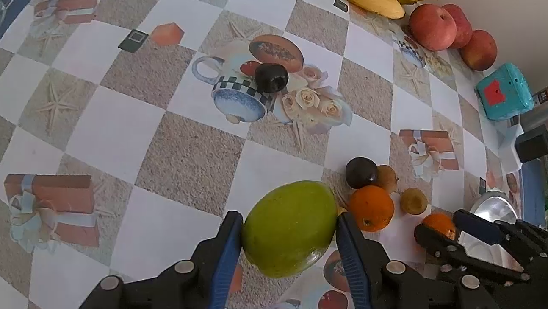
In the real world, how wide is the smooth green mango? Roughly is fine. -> ~5cm
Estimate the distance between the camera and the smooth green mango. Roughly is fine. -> ~10cm
